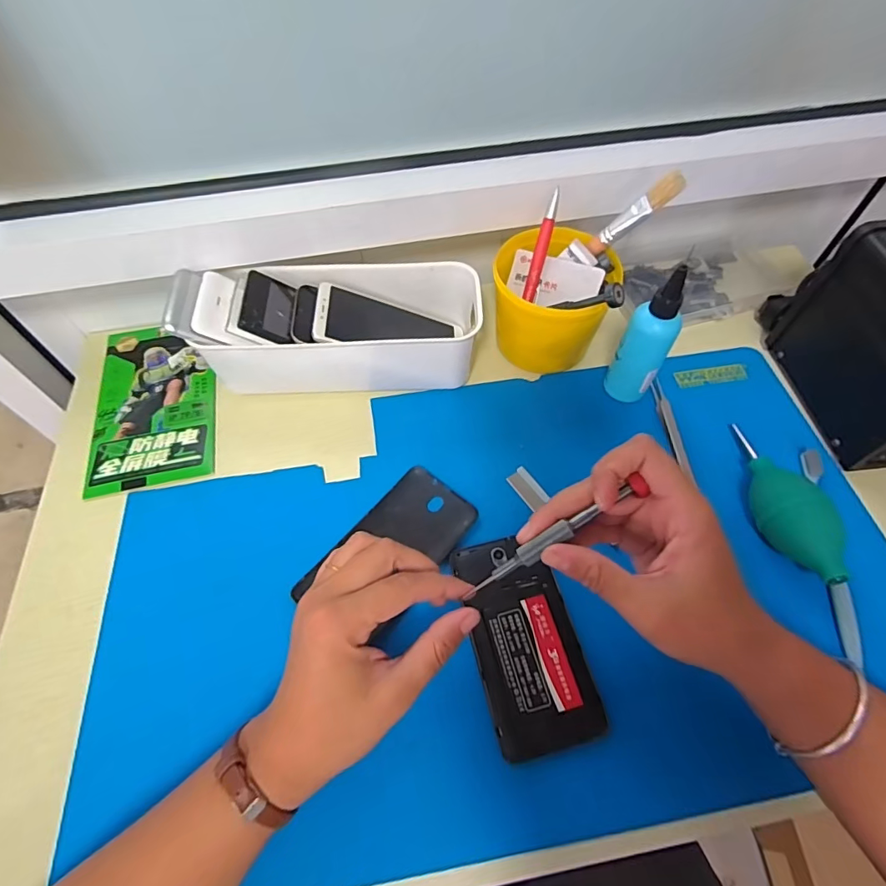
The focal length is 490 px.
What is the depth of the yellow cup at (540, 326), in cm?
45.4
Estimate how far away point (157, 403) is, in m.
0.46
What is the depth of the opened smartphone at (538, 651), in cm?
34.6
